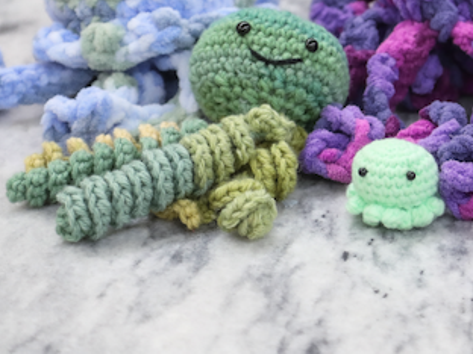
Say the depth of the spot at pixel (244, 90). ~759 mm.
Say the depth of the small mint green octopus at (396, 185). ~721 mm.
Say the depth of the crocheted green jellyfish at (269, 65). ~761 mm.
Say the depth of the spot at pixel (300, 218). ~735 mm.
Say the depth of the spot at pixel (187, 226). ~725 mm.
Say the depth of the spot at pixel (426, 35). ~806 mm.
